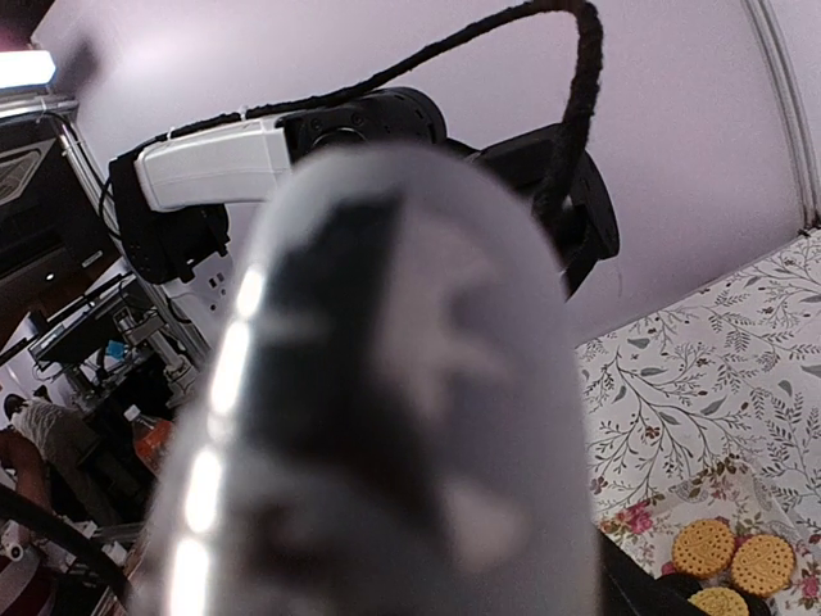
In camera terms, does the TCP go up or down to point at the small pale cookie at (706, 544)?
down
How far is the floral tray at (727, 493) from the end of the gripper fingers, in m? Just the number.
0.318
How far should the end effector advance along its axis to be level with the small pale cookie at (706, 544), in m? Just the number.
0.074
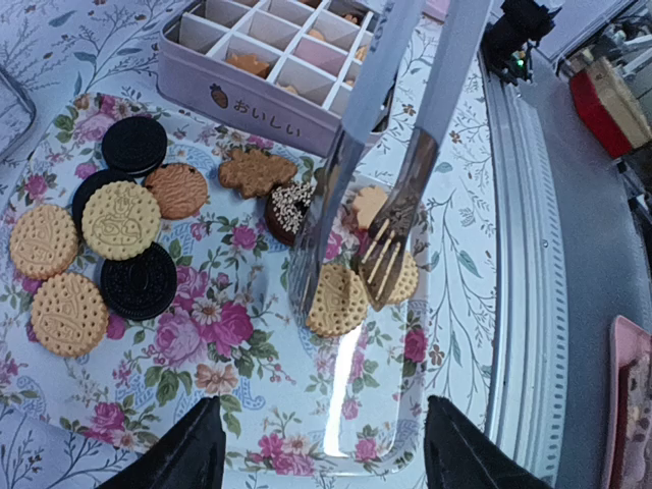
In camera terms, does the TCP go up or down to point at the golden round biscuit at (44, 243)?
up
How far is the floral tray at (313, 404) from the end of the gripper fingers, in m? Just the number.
0.118
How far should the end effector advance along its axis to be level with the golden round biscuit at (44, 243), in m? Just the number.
0.079
